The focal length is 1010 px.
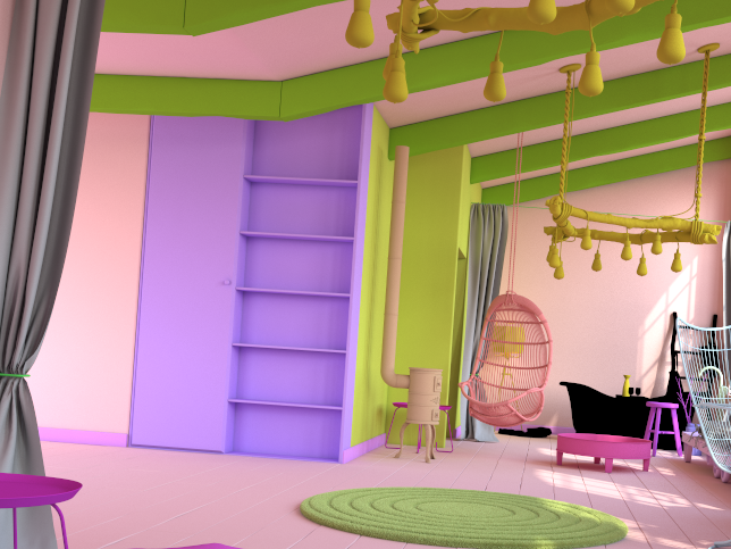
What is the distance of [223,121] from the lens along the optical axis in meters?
8.69

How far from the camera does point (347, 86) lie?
7.71 metres

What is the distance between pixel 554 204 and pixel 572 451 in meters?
2.29

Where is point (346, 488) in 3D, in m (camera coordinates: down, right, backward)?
(1.45, -0.13, -6.80)

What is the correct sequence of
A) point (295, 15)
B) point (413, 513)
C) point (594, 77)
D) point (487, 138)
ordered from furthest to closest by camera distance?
point (487, 138)
point (295, 15)
point (413, 513)
point (594, 77)

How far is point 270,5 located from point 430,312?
523 cm

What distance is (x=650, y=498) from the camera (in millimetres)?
7185

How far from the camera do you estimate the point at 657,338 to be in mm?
13167

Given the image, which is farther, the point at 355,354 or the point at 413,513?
the point at 355,354

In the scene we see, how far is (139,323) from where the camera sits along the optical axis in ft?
28.5

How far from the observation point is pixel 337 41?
7194mm

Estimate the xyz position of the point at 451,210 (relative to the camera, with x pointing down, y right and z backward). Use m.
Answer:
(-0.66, 0.90, -10.52)

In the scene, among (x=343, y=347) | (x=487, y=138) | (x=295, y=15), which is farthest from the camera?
(x=487, y=138)

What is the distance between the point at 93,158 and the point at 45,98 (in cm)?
503

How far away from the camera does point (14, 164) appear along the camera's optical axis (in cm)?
397

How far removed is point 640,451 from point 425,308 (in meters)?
2.76

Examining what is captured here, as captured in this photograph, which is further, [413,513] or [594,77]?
[413,513]

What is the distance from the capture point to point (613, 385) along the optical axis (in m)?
13.2

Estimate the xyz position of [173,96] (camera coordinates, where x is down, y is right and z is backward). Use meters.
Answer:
(-1.35, -1.46, -7.95)

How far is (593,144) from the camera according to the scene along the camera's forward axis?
11362 mm

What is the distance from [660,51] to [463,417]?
26.8 ft

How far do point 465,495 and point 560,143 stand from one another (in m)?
6.02
